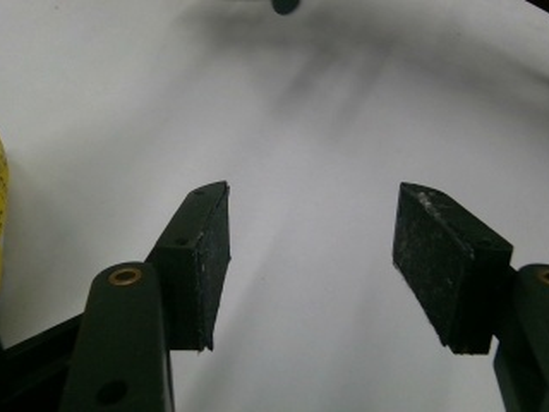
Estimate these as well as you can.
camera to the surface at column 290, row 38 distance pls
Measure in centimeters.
~27 cm
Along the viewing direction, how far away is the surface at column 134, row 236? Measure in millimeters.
~176 mm
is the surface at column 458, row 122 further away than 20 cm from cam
Yes
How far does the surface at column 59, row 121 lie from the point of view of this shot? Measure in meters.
~0.19 m
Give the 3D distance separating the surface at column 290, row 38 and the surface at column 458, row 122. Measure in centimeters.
~14 cm
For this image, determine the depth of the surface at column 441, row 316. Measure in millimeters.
~81 mm
